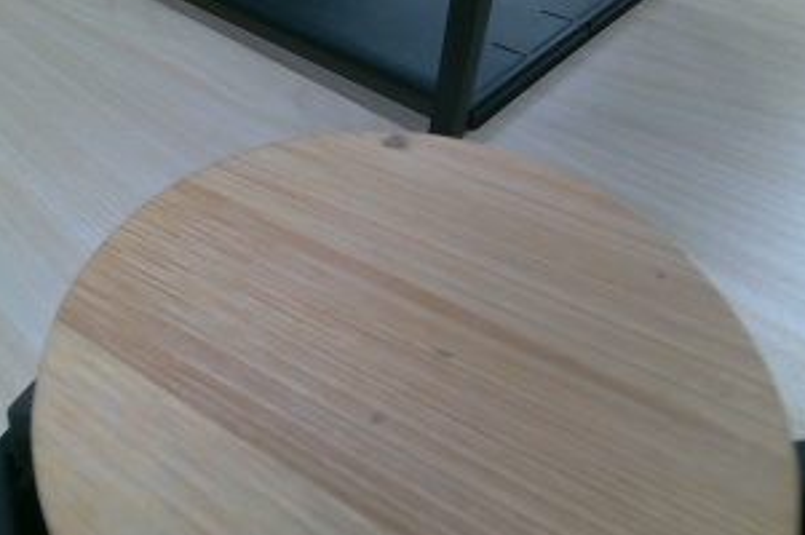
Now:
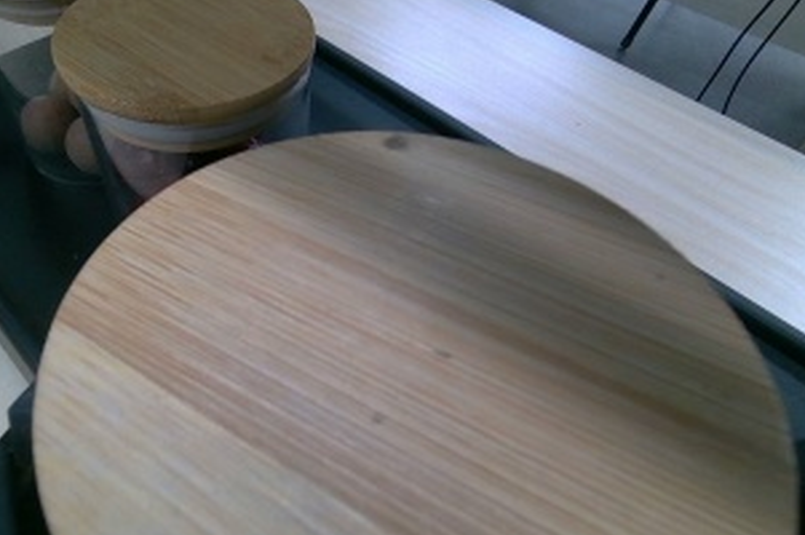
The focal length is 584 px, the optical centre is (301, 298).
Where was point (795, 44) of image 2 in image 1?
out of view
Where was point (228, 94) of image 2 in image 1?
out of view
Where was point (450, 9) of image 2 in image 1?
out of view
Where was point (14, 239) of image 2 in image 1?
out of view
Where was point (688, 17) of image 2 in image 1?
out of view
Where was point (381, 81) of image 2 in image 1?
out of view
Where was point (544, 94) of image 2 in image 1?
out of view
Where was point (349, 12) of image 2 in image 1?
out of view
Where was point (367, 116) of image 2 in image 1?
out of view
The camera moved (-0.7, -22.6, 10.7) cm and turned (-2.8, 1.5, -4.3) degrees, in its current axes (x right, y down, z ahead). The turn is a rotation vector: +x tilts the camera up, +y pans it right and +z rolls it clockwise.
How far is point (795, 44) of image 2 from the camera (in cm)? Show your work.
Same point in image 1: out of view, so can't triangulate
Depth ≈ 120.8 cm
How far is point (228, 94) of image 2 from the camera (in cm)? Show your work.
Same point in image 1: out of view, so can't triangulate
Depth ≈ 13.6 cm
